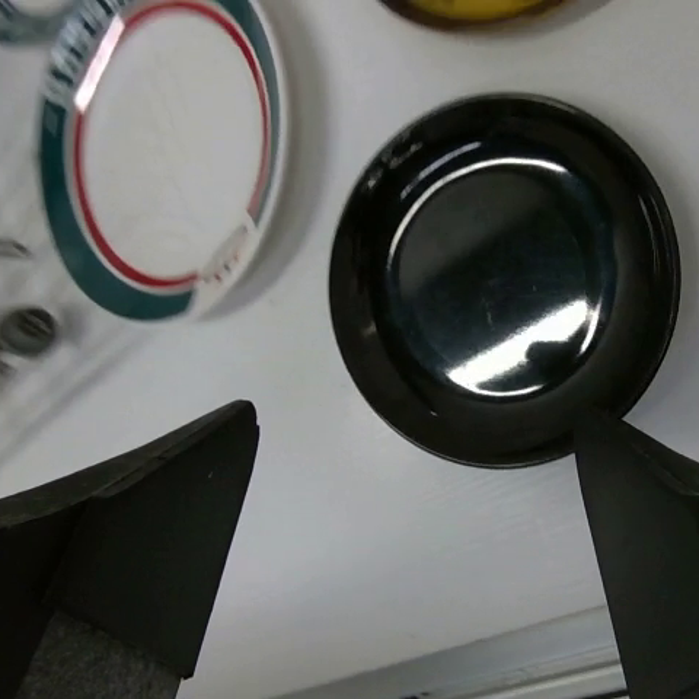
Q: Side offset from my fingertips to the black plate at column 501, row 277? [cm]
A: 3.3 to the right
Q: By how much should the gripper move forward to bring its tips level with the black plate at column 501, row 277? [cm] Number only.
A: 9.6
